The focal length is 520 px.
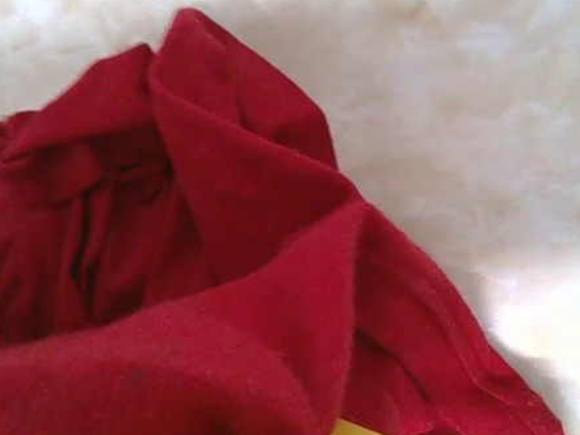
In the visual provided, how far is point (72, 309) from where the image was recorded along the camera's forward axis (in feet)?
0.777

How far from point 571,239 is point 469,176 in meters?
0.046

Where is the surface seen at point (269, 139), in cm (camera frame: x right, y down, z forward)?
(-0.8, -3.3, 22.0)

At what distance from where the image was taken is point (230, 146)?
0.202 meters

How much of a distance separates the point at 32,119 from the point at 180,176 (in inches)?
3.13

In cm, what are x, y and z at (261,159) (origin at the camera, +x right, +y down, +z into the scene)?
(-1.1, -2.2, 19.8)

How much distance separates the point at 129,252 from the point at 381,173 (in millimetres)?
120

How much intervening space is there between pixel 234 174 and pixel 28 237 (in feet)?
0.389

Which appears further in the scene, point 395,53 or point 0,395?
point 395,53

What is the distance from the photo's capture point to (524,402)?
6.93 inches

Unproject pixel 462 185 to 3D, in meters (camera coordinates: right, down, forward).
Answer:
(0.071, -0.013, 0.213)

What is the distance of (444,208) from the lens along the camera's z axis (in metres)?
0.214

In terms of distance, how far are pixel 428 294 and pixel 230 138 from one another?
9.5 centimetres

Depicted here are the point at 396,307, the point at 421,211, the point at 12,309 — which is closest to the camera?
the point at 396,307

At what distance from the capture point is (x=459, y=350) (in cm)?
17.9

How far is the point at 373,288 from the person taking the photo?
7.32 inches

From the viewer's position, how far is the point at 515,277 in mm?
201

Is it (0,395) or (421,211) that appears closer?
(0,395)

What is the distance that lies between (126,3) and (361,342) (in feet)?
0.730

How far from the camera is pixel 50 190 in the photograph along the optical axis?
248 millimetres

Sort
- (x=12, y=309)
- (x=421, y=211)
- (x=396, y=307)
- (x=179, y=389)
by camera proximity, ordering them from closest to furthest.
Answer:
(x=179, y=389)
(x=396, y=307)
(x=421, y=211)
(x=12, y=309)

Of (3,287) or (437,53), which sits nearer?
(437,53)

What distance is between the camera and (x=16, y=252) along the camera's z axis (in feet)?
0.833
